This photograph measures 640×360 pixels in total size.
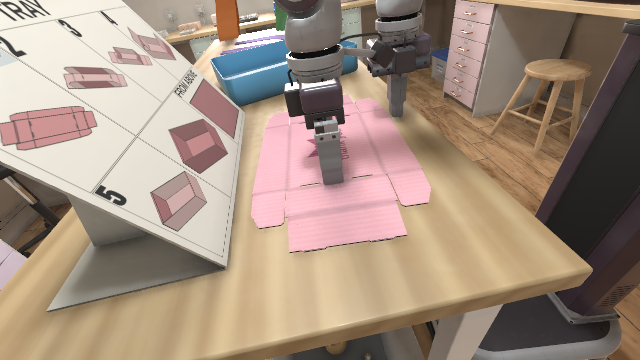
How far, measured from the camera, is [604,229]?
574 mm

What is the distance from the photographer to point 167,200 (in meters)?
0.28

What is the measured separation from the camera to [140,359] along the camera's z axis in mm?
230

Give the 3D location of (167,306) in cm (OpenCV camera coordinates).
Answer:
(-15.3, 12.7, 26.6)

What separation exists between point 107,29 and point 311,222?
0.40 m

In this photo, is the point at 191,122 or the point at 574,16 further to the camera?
the point at 574,16

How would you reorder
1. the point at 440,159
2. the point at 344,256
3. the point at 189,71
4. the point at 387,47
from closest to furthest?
1. the point at 344,256
2. the point at 387,47
3. the point at 440,159
4. the point at 189,71

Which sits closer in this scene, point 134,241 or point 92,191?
point 92,191

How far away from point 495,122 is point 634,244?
166.0 centimetres

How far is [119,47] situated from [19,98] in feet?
0.65

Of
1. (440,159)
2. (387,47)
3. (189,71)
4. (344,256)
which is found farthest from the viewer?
(189,71)

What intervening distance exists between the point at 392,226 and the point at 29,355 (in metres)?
0.38

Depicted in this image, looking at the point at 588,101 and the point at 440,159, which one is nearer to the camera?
the point at 440,159

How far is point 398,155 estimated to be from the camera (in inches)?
15.96

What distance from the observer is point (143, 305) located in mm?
271

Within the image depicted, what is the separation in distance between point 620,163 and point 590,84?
5.751 ft

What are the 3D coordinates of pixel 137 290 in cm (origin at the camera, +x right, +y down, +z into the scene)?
(-19.6, 11.9, 28.5)

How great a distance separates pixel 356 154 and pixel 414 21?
0.21 m

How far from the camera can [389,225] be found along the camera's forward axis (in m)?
0.30

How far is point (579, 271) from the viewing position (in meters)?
0.23

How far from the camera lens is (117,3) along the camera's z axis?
442 mm

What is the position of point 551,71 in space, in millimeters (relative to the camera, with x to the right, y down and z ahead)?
(1257, -589, 1439)

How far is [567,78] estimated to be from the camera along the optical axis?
1374mm
